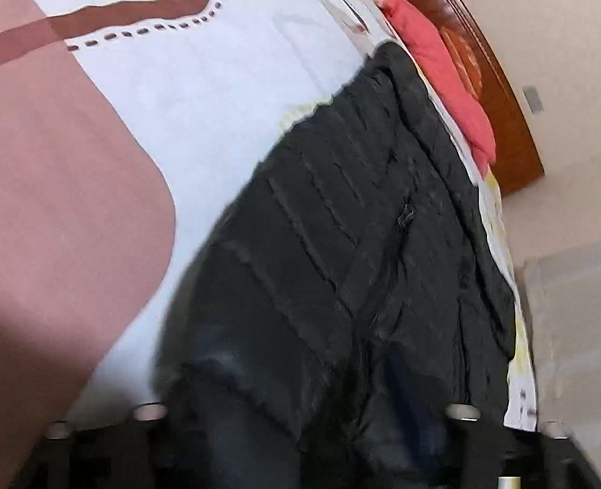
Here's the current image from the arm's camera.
Range to the point at x=281, y=192?
=> 14.8 cm.
In this picture, how far from the camera is the point at x=491, y=19?
=> 126.0 cm.
Where along the depth axis is the point at x=87, y=151, counting from the camera?
=> 9.8 cm.
distance camera the point at x=375, y=120
=> 27.1 cm.
In three-dimensional space, how far apart are the point at x=473, y=401 and the point at x=542, y=56?
=> 195.9 cm.
